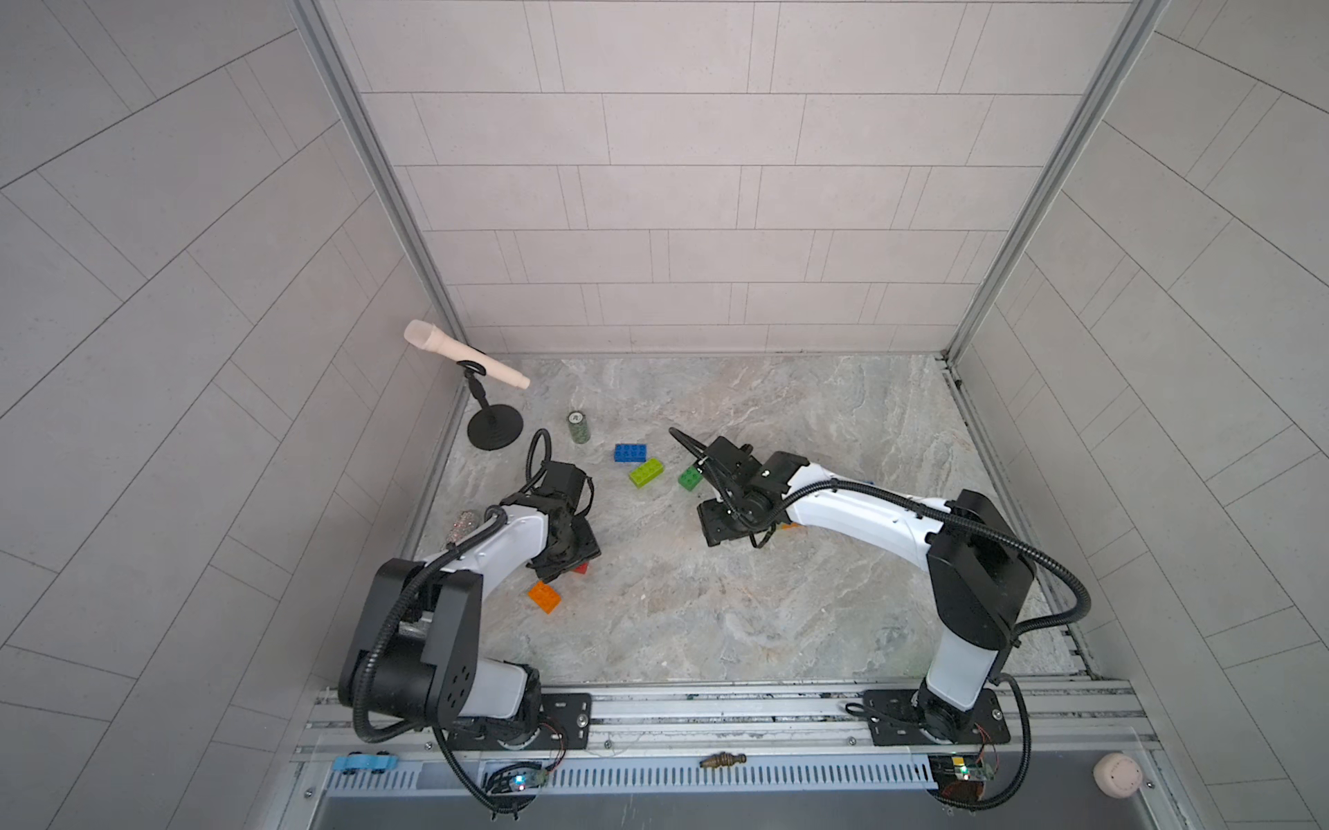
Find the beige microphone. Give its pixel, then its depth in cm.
(426, 335), 84.3 cm
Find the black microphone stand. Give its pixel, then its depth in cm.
(495, 427), 105.7 cm
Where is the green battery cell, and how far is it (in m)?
(577, 421), 1.011 m
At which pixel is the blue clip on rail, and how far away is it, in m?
(341, 762), 0.675 m
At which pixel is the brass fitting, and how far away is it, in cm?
(722, 760), 69.5 cm
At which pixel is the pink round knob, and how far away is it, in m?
(1117, 777), 0.672 m
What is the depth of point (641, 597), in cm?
85.3
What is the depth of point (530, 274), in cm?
108.0
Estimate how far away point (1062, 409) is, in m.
0.90
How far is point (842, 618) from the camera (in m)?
0.84
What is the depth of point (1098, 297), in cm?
83.7
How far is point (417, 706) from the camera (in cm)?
41.3
